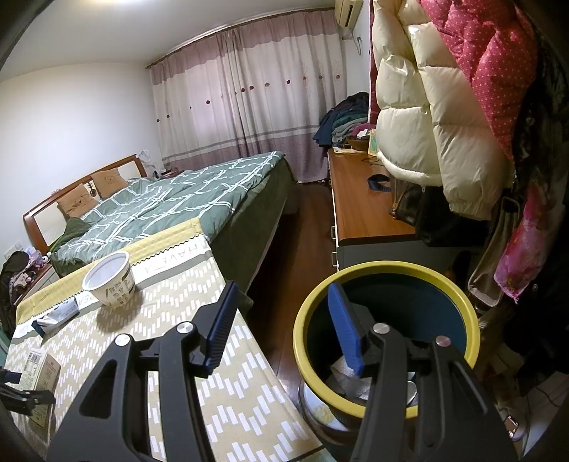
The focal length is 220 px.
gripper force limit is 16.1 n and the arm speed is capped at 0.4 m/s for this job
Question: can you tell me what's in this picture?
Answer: a bedroom with a made bed, a patterned table holding a few items, a round bin, a wooden-topped cabinet and jackets hanging on the right, with black gripper fingers in front.

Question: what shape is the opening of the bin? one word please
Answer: round

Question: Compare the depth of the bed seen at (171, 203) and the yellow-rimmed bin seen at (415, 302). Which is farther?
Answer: The bed.

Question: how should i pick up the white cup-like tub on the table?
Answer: grip its sides gently, keep it upright

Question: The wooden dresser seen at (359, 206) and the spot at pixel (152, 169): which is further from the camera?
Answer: The spot at pixel (152, 169).

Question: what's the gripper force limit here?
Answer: 16.1 n

